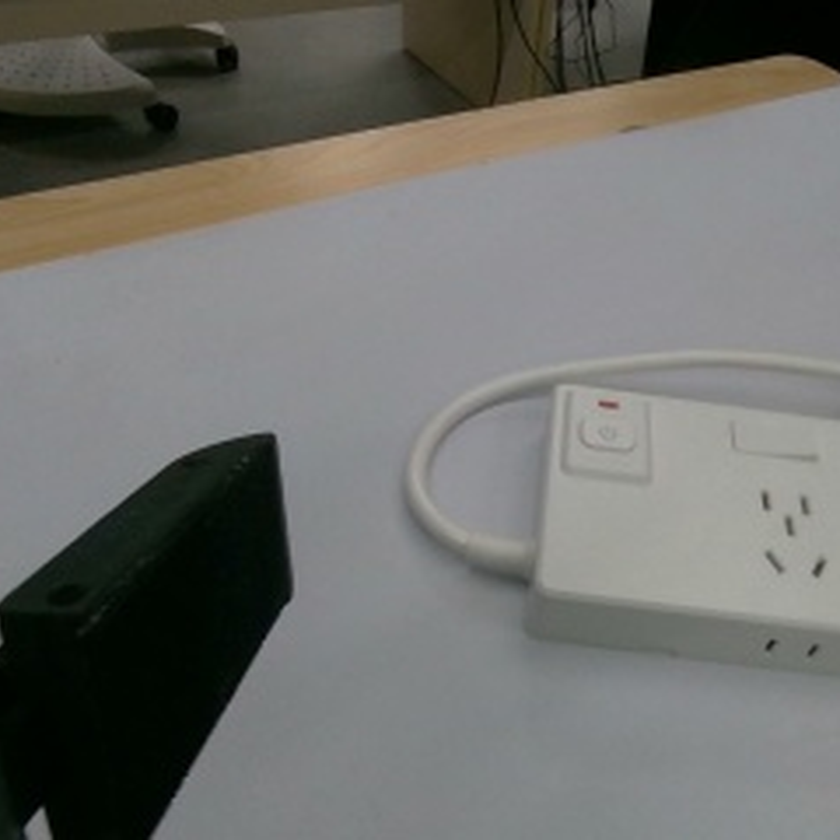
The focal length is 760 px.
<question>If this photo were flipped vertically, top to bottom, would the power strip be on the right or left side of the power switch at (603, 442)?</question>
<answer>right</answer>
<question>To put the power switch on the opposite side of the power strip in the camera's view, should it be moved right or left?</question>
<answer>right</answer>
